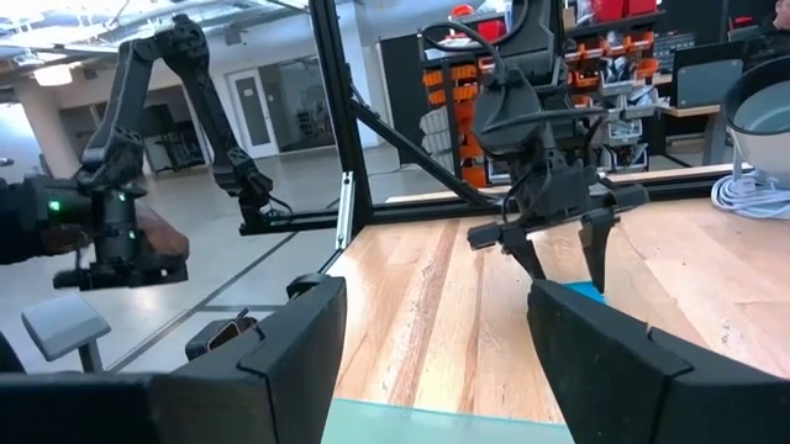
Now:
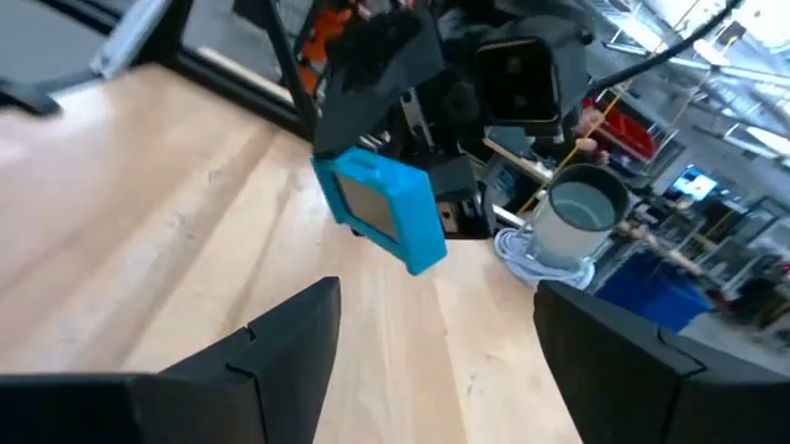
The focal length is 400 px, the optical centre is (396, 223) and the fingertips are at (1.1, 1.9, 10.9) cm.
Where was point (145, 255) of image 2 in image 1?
[404, 332]
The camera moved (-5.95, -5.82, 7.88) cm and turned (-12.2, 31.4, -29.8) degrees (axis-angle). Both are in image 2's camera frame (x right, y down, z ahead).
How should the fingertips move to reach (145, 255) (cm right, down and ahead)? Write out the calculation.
In image 1: (404, 332)
Lens distortion: small
With the camera's turn undone = (404, 332) rotated by (12.2, -31.4, 29.8) degrees = (132, 183)
Disparity in y = 183 - 255 = -72 px
Pixels from centre = 183 - 223 = -40 px
Depth = (focal length * move down - pixels from centre * move ahead) / disparity = (400 * (-5.82) - (-40) * 7.88) / (-72) = (-2328 - (-315.2)) / (-72) = -2012.8 / (-72) = 28.0 cm
Right of the camera ≈ -17.8 cm
Down from the camera ≈ 2.3 cm
From the fingertips = (right, down, depth) - fingertips = (-17.8, 2.3, 28.0) - (1.1, 1.9, 10.9) = (-18.9, 0.4, 17.1) cm
Is that point where the fingertips would close? no
